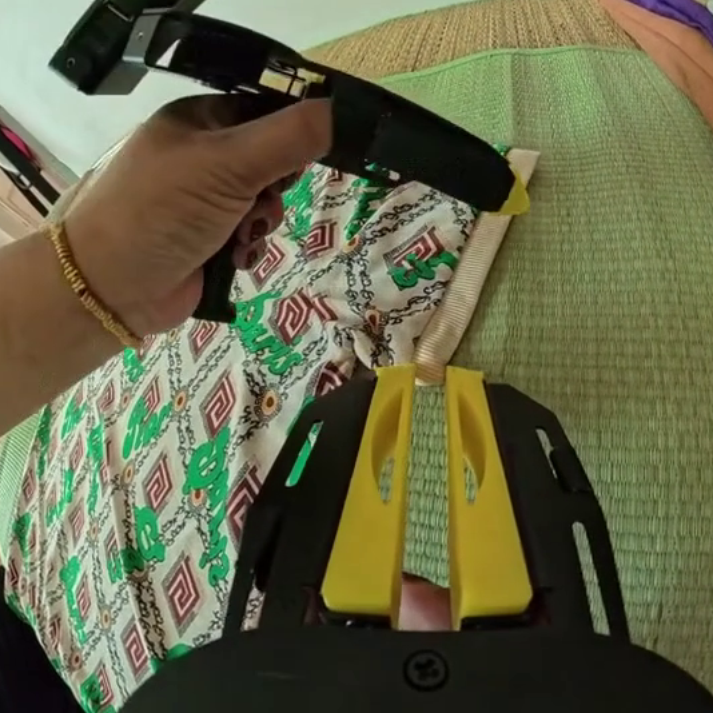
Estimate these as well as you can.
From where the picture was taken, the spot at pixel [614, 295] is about 18.4 cm away.
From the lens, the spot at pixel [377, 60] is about 48.0 cm away.
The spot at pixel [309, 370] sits 26.5 cm from the camera.
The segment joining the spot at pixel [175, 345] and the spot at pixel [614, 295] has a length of 39.6 cm.
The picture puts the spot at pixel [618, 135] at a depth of 22.9 cm.
